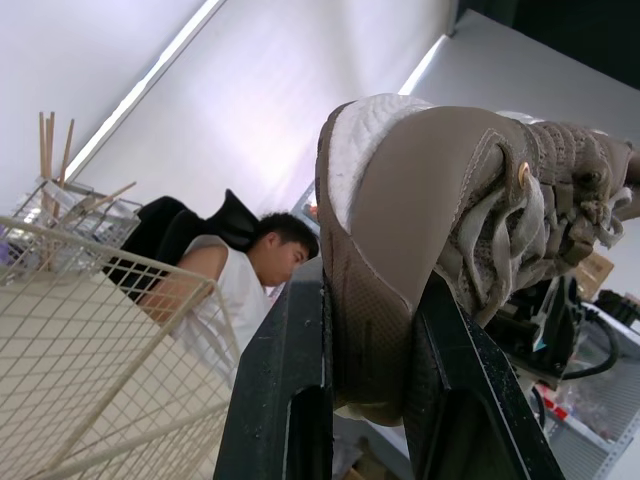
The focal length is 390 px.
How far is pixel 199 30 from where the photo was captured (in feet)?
3.293

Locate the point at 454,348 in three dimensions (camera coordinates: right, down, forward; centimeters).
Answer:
(2.1, 1.7, 6.2)

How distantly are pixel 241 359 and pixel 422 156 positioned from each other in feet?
0.182

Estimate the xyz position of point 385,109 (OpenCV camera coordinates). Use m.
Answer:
(0.016, -0.033, 0.102)

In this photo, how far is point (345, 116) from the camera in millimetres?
96

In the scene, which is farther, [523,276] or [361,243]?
[523,276]

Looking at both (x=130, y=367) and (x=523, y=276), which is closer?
(x=523, y=276)

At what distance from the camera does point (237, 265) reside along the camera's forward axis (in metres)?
1.134

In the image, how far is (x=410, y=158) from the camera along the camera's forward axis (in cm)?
8.5

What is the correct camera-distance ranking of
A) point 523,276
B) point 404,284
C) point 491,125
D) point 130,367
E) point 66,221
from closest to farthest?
point 404,284
point 491,125
point 523,276
point 130,367
point 66,221

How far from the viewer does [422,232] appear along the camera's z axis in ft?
0.237

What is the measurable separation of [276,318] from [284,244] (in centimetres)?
114.4

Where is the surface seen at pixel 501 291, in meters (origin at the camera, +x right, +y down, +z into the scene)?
(0.048, 0.014, 0.105)

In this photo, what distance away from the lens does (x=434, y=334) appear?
6.3cm

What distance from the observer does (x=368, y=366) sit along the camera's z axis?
7.1 centimetres

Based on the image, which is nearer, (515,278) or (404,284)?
(404,284)

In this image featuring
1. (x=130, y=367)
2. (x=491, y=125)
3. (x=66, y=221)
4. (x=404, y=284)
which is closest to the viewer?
(x=404, y=284)

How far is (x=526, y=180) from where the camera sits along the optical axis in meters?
0.110

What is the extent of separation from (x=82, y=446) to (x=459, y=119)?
1.312 feet

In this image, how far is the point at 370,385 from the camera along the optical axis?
72 mm

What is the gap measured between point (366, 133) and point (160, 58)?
3.452 ft
